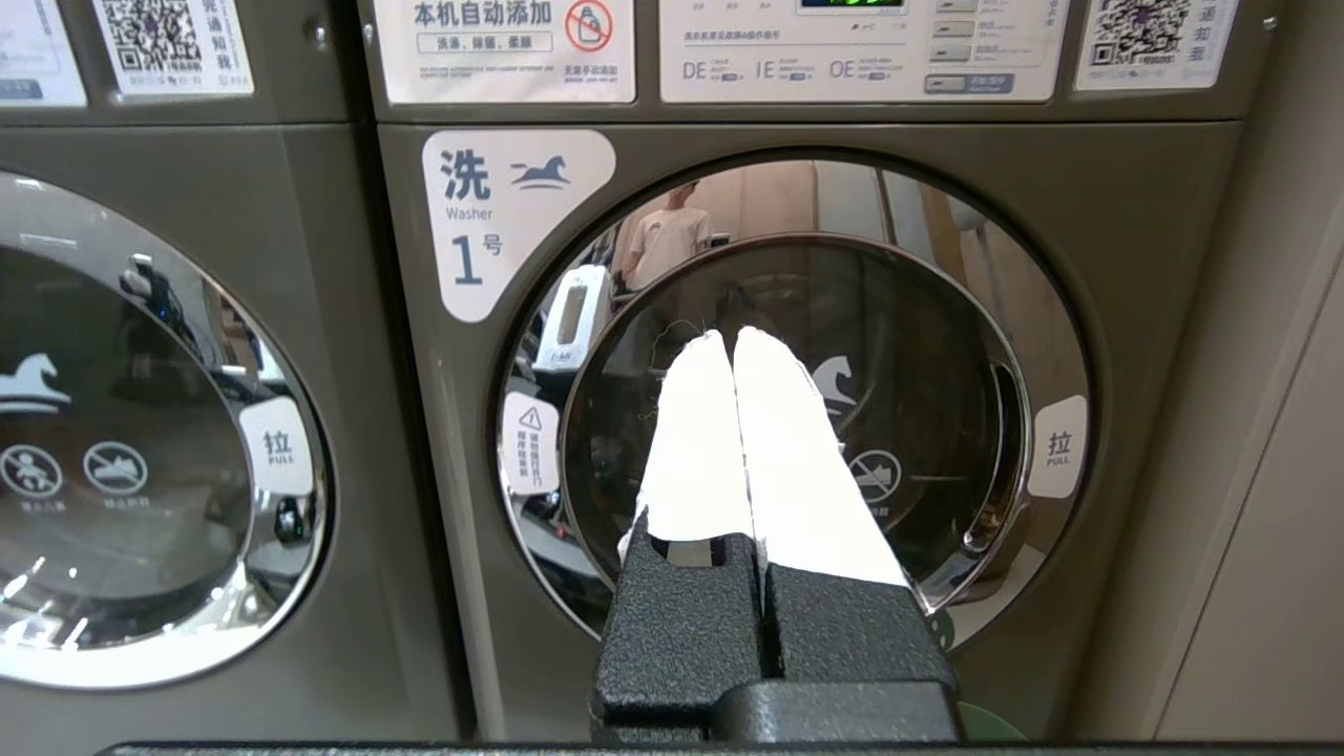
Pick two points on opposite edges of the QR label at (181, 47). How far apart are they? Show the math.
Real span ≈ 9.7 cm
Endpoints: (107, 47), (245, 47)
Span in the image = 245 - 107 = 138 px
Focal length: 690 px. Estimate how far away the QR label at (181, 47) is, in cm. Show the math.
Distance = focal length · real span / span in the image = 690 · 9.7 / 138 = 48.5 cm
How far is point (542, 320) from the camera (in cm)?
56.7
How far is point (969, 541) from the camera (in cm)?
65.3
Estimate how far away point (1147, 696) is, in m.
0.727
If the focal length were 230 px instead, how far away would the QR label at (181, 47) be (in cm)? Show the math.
Distance = focal length · real span / span in the image = 230 · 9.7 / 138 = 16.2 cm
